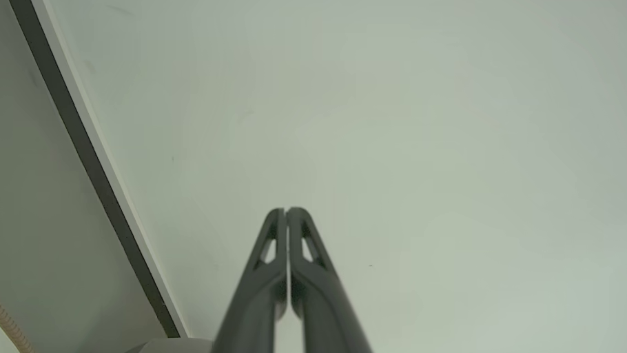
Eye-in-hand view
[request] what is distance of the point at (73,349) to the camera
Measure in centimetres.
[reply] 56.5
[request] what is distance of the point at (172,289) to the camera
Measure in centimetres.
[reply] 83.0
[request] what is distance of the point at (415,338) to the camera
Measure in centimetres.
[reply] 91.3
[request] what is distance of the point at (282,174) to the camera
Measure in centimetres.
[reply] 68.4
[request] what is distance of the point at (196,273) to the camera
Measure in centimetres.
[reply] 80.3
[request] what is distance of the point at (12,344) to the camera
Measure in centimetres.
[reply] 33.0
